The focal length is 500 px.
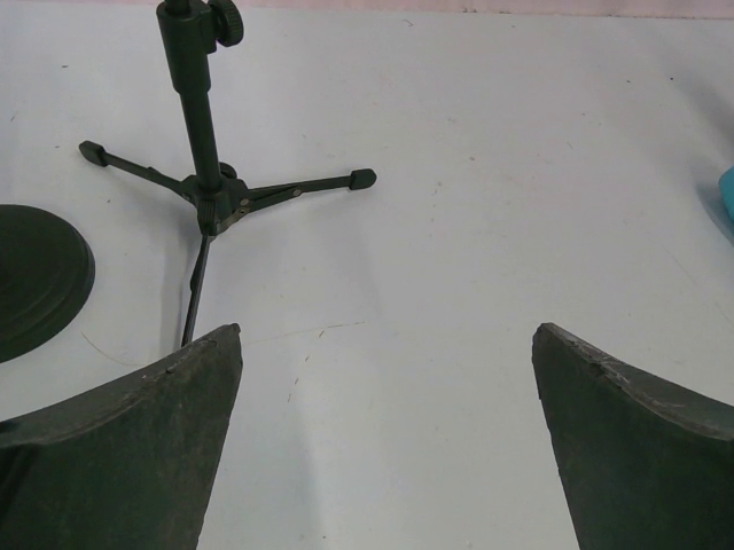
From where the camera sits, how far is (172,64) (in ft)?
0.788

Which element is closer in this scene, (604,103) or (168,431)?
(168,431)

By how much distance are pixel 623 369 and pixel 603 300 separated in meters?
0.277

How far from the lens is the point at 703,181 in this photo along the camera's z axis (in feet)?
1.466

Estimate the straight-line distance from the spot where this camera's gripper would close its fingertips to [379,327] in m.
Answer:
0.171

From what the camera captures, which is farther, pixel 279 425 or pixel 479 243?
pixel 479 243

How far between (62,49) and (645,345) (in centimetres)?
53.8

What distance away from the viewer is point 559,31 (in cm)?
58.1

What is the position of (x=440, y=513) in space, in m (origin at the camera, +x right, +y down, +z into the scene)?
(0.039, 0.127, 0.259)

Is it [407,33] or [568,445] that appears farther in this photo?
[407,33]

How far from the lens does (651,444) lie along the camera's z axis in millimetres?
80

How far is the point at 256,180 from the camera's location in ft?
1.257

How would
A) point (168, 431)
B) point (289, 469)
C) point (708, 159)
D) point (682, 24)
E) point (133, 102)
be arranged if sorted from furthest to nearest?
1. point (682, 24)
2. point (708, 159)
3. point (133, 102)
4. point (289, 469)
5. point (168, 431)

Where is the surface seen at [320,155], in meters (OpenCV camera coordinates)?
(-0.037, -0.098, 0.407)

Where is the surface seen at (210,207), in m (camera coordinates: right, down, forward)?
(-0.097, -0.042, 0.312)

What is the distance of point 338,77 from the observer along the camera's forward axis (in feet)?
1.548

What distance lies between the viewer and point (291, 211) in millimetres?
369

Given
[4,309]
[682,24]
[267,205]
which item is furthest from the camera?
[682,24]

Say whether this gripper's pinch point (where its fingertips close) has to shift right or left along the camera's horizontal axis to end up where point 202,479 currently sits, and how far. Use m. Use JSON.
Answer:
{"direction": "left", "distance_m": 0.045}

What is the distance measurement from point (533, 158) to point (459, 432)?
26.7 centimetres

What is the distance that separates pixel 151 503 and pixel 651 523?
9.0 cm

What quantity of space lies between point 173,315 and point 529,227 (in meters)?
0.267

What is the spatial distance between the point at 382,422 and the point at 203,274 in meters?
0.142

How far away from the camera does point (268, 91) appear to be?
44.8cm

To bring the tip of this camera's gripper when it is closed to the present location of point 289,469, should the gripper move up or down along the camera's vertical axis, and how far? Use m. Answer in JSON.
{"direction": "down", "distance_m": 0.084}

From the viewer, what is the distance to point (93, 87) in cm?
42.2

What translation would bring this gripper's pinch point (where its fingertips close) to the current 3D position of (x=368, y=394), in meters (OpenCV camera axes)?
(-0.005, 0.052, 0.144)
